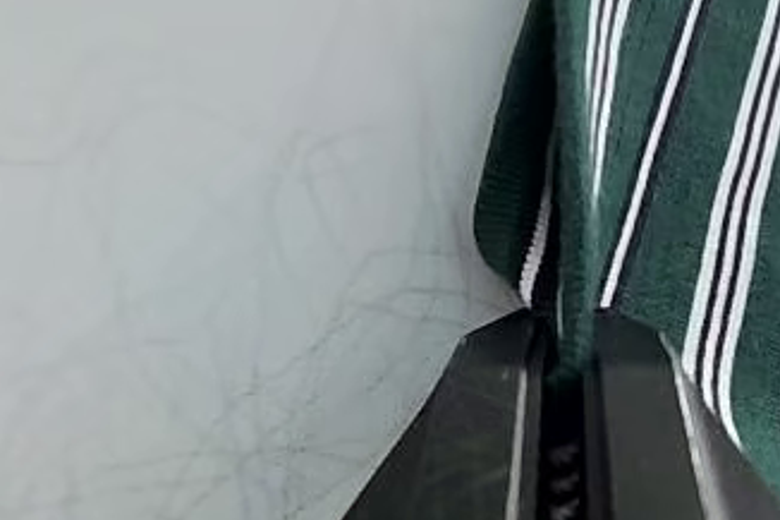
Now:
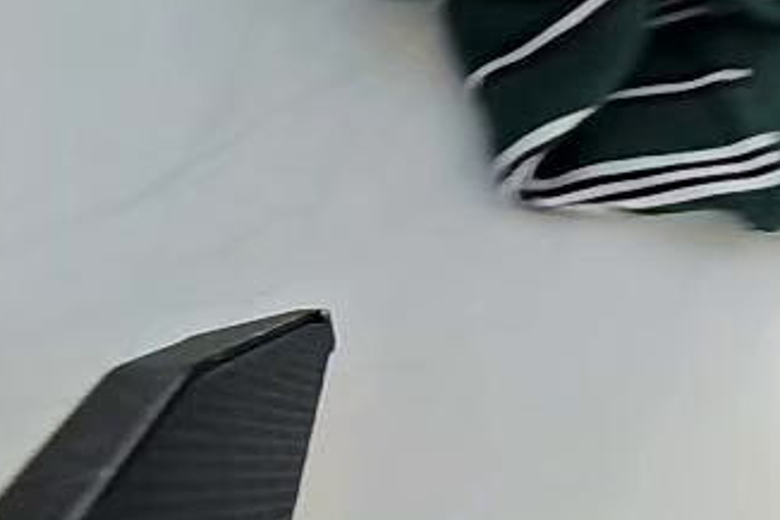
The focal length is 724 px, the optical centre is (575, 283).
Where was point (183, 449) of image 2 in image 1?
on the gripper
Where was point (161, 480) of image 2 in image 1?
on the gripper
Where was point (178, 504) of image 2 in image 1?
on the gripper
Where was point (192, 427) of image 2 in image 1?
on the gripper
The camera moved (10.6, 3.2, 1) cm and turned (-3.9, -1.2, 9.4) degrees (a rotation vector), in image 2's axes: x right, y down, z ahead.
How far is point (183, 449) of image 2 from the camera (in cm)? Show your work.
Match in image 1: it moves with the camera, so can't triangulate
Depth by eye ≈ 6.7 cm
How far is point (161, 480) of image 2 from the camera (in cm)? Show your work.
Match in image 1: it moves with the camera, so can't triangulate
Depth by eye ≈ 6.4 cm
